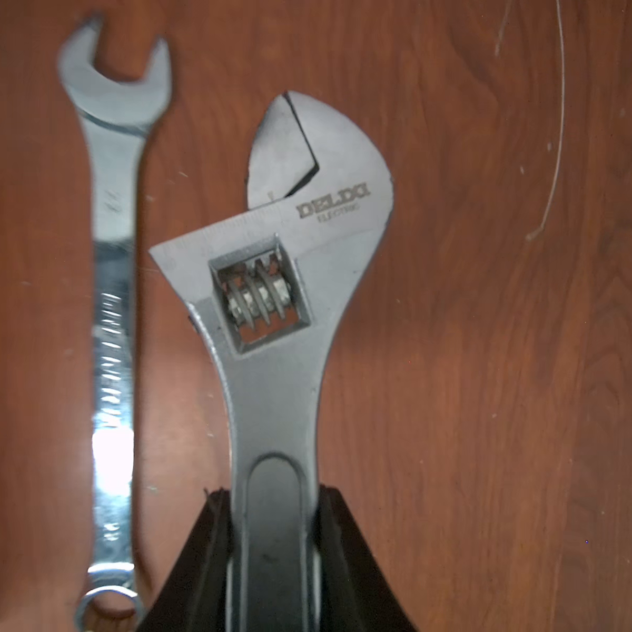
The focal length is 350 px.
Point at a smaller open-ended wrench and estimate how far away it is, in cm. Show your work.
Pixel: (119, 110)
Edge pixels: (114, 81), (131, 600)
Apparent span = √((131 - 114)² + (600 - 81)²) = 519 px
Actual span ≈ 21.5 cm
Distance = focal length · actual span / apparent span = 350 · 21.5 / 519 = 14.5 cm
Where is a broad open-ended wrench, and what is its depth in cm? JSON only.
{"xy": [263, 275], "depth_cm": 8.9}
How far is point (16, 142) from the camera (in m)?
0.146
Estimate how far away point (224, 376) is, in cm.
8.4
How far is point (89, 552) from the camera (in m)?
0.169
